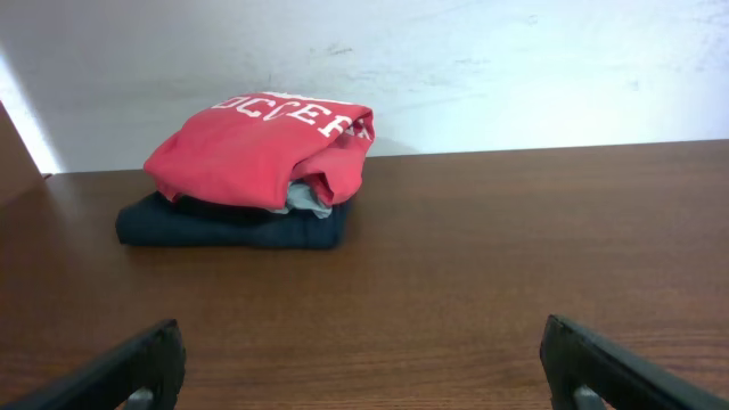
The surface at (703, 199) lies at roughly 45 centimetres from the camera.
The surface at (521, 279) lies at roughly 35 centimetres from the camera.
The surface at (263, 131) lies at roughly 38 centimetres from the camera.
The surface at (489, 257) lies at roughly 38 centimetres from the camera.
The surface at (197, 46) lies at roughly 54 centimetres from the camera.
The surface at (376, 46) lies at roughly 54 centimetres from the camera.
